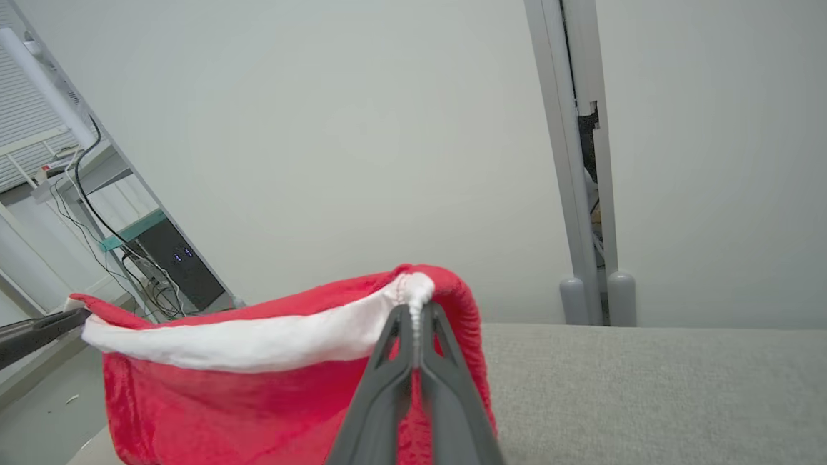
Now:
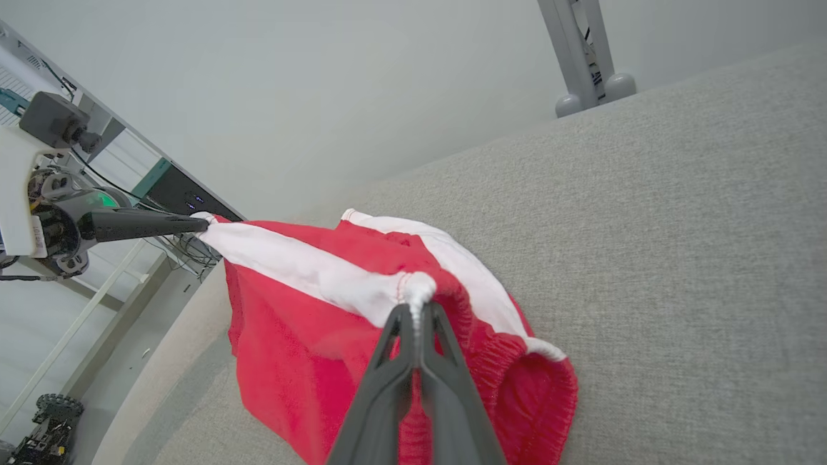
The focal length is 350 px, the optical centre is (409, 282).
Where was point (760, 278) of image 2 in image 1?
out of view
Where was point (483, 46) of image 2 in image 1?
[505, 218]
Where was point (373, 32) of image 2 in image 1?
[409, 180]
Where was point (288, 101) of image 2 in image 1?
[312, 210]
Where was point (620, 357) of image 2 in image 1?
out of view
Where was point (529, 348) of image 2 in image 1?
out of view
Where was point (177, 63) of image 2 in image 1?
[215, 150]
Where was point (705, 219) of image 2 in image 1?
out of view
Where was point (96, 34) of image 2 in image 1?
[145, 103]
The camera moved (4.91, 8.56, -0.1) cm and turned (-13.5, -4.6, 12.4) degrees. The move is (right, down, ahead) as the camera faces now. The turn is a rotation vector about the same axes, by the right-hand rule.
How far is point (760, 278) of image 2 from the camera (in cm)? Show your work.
In image 1: out of view, so can't triangulate
Depth ≈ 14.1 cm
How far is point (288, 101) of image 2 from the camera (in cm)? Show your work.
In image 1: (312, 210)
Lens distortion: small
Corrected for the turn = (312, 210) rotated by (13.5, 4.6, -12.4) degrees = (313, 143)
Disparity in y = 143 - 101 = 42 px
Pixels from centre = 143 - 282 = -139 px
Depth = (focal length * move down - pixels from centre * move ahead) / disparity = (350 * 8.56 - (-139) * (-0.1)) / 42 = (2996 - 13.9) / 42 = 2982.1 / 42 = 71.0 cm
